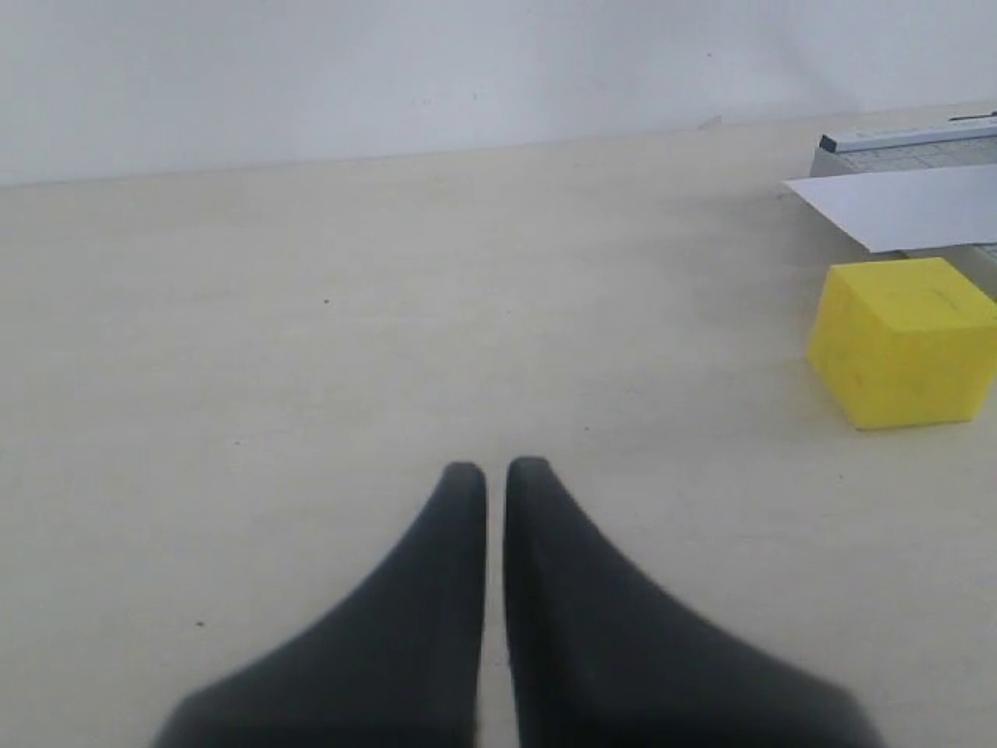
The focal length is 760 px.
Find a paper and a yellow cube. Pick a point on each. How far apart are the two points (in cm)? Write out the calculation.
Paper: at (926, 209), depth ≈ 49.4 cm
Yellow cube: at (905, 331), depth ≈ 34.2 cm
Offset in the image plane ≈ 12.2 cm
Depth offset = 49.4 - 34.2 = 15.2 cm
Straight-line distance = √(offset in the image plane² + depth offset²) = √(12.2² + 15.2²) = 19.5 cm
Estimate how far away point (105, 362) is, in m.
0.420
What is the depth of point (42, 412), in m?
0.386
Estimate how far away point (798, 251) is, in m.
0.524
